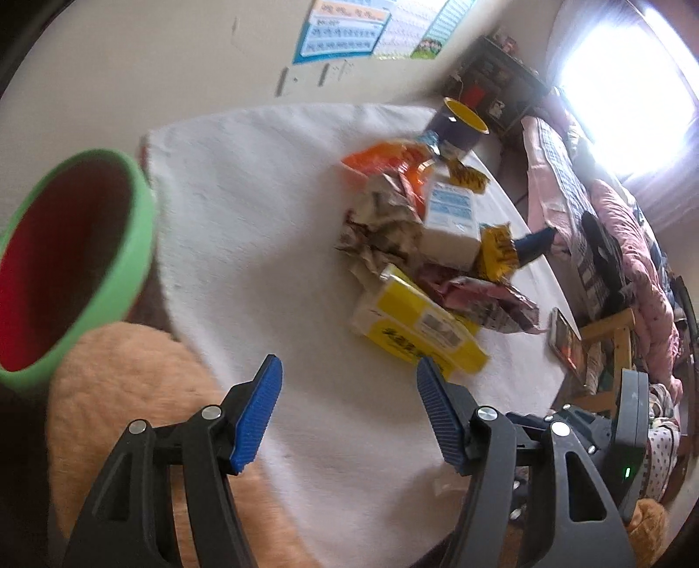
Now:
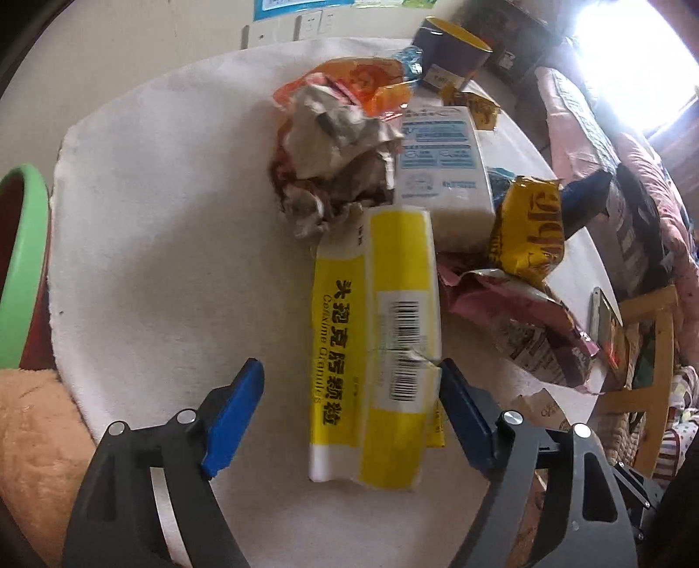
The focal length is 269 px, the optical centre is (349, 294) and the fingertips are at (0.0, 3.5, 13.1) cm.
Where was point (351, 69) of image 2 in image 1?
[402, 151]
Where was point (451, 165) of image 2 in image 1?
[459, 216]
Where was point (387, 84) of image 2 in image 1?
[422, 162]
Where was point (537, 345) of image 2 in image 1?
[496, 313]
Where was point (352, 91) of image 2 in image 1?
[403, 168]
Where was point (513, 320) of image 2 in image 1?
[477, 301]
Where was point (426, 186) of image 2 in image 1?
[444, 221]
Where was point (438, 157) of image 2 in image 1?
[451, 210]
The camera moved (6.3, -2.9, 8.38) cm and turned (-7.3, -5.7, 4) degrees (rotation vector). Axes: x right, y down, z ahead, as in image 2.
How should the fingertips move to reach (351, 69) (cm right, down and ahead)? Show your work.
Same point in image 1: (402, 151)
Lens distortion: too large to triangulate
Estimated depth ≈ 14.1 cm
Right of the camera ≈ 0.2 cm
Down from the camera ≈ -16.0 cm
From the fingertips = (right, down, depth) - fingertips = (0.2, -16.0, 14.1) - (0.0, 3.5, 13.1) = (0.2, -19.5, 1.0) cm
Would the fingertips close on that exact spot? no
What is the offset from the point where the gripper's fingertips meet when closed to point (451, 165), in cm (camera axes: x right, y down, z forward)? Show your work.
Same point in image 1: (459, 216)
Lens distortion: significant, but it mostly cancels in the depth
With the camera's turn undone = (459, 216) rotated by (7.3, 5.7, -4) degrees = (491, 163)
Disparity in x = 491 - 451 = 40 px
Pixels from centre = 491 - 349 = 142 px
Depth = (focal length · move right - pixels from centre · move ahead) / disparity = (269 · 6.3 - 142 · 8.38) / 40 = (1694.7 - 1189.96) / 40 = 504.74 / 40 = 12.6 cm
Right of the camera ≈ 5.5 cm
Down from the camera ≈ -7.1 cm
From the fingertips = (right, down, depth) - fingertips = (5.5, -7.1, 12.6) - (0.0, 3.5, 13.1) = (5.5, -10.6, -0.5) cm
Would the fingertips close on that exact spot? no
